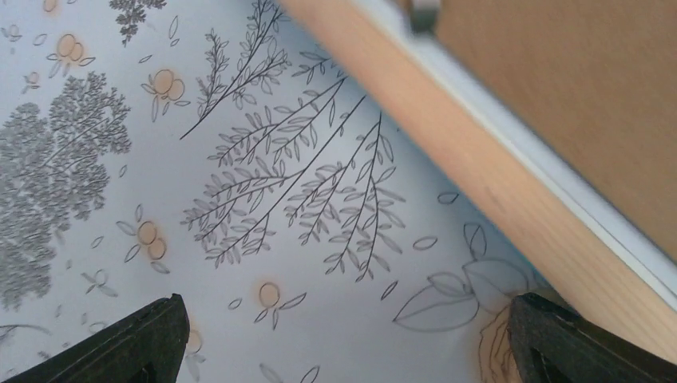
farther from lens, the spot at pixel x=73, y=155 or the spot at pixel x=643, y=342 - The spot at pixel x=73, y=155.
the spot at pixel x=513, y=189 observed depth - 9 cm.
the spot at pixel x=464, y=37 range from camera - 10 cm.
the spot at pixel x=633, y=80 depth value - 9 cm.
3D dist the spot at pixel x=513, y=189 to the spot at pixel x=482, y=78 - 3 cm.
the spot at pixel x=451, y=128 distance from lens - 10 cm.
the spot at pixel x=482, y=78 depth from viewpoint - 10 cm.
